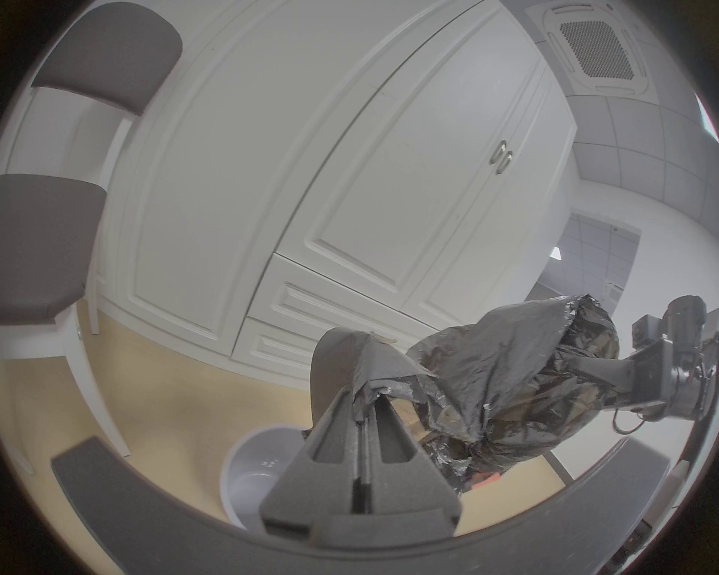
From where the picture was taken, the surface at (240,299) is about 17.5 inches away.
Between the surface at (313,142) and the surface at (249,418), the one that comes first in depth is the surface at (313,142).
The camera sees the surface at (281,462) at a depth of 12.8 inches.
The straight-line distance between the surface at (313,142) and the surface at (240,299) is 15.9 inches.
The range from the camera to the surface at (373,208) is 17.2 inches.
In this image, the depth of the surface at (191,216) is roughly 12.8 inches.
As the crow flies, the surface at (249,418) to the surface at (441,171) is 34.2 inches.
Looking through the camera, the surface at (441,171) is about 17.1 inches away.
